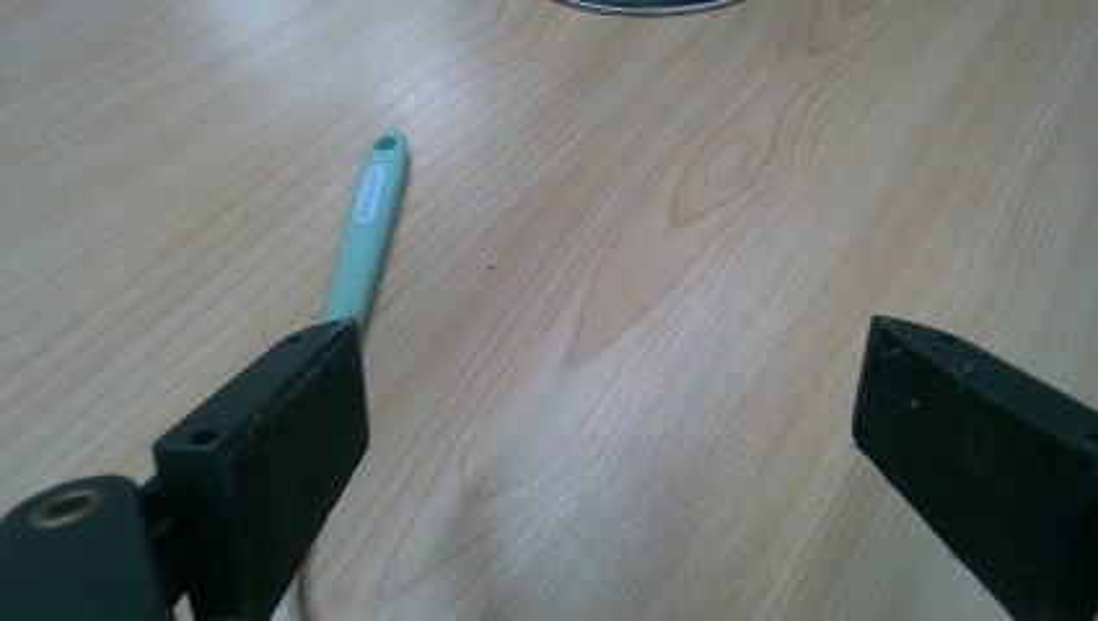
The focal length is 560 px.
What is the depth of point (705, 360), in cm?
14.5
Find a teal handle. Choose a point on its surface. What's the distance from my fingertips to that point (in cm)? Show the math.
Where the fingertips would meet: pixel (601, 342), depth ~ 11.2 cm
Teal handle: pixel (371, 213), depth ~ 17.4 cm
Forward = object depth - fingertip depth = 17.4 - 11.2 = 6.2 cm
Right of the fingertips ~ -6.5 cm
Down from the fingertips ~ -3.6 cm
Straight-line distance = sqrt(forward**2 + right**2 + down**2) = sqrt(6.2**2 + (-6.5)**2 + (-3.6)**2) = 9.7 cm
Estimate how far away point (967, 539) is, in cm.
7.2
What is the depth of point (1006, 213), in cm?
16.0
